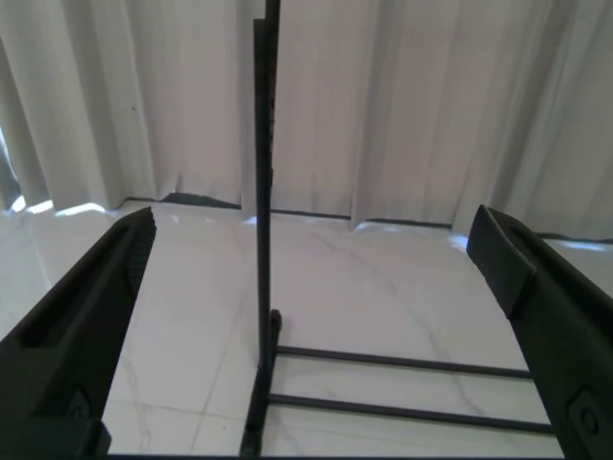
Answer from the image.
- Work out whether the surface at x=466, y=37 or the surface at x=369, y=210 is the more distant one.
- The surface at x=369, y=210
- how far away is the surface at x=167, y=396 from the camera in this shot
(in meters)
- 0.88 m
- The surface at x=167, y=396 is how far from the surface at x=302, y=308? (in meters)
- 0.43 m
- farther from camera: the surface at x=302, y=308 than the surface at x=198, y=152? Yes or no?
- No
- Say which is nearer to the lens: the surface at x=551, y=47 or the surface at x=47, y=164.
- The surface at x=551, y=47
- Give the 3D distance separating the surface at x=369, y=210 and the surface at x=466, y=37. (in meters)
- 0.64 m
